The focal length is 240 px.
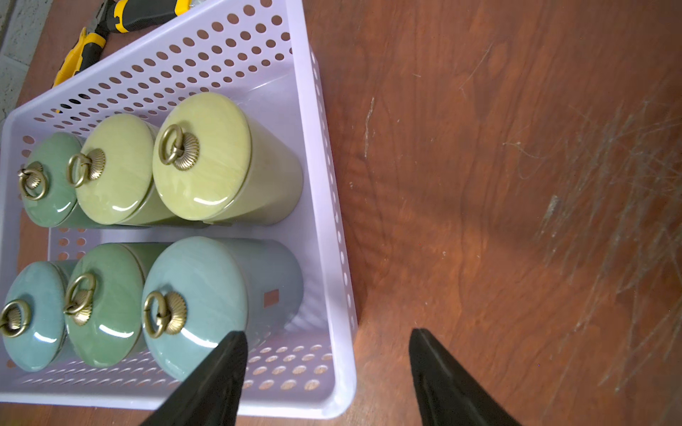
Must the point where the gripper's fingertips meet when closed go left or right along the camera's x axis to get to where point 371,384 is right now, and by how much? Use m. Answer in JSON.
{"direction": "right", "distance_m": 0.032}

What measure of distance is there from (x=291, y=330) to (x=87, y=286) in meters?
0.148

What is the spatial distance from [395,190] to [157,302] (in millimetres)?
174

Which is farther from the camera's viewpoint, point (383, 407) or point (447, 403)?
point (383, 407)

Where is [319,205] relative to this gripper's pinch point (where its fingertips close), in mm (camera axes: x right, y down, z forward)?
(-6, -53, 35)

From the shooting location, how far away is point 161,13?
0.301 metres

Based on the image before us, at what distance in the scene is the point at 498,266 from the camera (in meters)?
0.167

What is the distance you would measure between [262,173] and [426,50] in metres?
0.167

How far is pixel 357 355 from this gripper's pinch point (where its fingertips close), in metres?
0.113

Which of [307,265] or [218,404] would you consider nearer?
[218,404]

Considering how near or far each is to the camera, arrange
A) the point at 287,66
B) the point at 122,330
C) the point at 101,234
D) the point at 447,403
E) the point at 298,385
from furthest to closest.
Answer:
the point at 101,234
the point at 287,66
the point at 122,330
the point at 298,385
the point at 447,403

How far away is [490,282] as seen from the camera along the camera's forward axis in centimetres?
16.8

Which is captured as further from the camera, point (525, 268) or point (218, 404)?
point (525, 268)

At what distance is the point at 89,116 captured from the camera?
0.241 metres

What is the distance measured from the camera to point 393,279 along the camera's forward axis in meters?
0.188

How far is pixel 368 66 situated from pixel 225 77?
13.5 centimetres

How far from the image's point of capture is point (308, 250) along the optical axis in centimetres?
21.1

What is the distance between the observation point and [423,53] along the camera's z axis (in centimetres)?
20.1

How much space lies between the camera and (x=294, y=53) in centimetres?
14.7

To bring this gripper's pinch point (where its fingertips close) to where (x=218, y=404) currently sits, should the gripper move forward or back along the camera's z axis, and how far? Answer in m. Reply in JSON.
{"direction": "back", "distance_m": 0.021}

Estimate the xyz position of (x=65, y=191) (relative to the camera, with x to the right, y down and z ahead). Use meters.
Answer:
(-0.213, -0.013, 0.191)

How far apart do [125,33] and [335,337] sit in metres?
0.455

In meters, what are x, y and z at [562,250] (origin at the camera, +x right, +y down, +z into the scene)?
(0.153, 0.025, 0.157)

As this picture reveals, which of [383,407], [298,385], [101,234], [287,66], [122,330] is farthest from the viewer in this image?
[101,234]

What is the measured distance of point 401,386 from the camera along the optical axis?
178 millimetres

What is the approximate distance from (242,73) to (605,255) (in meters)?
0.307

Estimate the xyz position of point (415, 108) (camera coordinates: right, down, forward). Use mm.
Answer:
(71, -78, 198)
